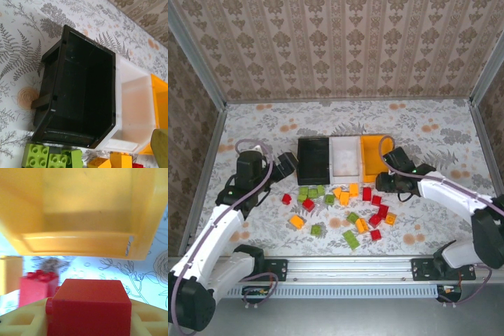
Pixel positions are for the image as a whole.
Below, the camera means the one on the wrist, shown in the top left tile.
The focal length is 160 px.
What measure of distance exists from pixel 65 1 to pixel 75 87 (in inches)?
8.65

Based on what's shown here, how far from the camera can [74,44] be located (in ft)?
0.913

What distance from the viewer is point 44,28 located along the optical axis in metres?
0.314

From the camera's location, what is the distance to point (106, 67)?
30.4cm

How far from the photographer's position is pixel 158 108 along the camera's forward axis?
452mm

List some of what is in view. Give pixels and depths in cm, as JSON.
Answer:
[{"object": "black bin", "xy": [77, 92], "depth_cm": 32.2}]

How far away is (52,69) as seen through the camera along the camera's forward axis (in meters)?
0.252

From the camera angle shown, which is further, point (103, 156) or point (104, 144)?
point (103, 156)

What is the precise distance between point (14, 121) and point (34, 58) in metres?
0.118

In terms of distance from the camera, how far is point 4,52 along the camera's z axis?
0.817 feet

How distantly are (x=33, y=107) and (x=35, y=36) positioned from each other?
0.462 feet

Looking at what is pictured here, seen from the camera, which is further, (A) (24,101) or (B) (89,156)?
(B) (89,156)

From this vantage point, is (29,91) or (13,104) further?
(29,91)

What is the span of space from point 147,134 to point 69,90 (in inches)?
7.27

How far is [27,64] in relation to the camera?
270 millimetres

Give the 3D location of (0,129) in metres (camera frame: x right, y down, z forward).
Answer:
(-0.123, 0.066, 0.217)

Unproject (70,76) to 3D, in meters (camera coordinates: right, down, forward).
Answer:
(-0.028, -0.017, 0.321)

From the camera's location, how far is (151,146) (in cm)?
10.0
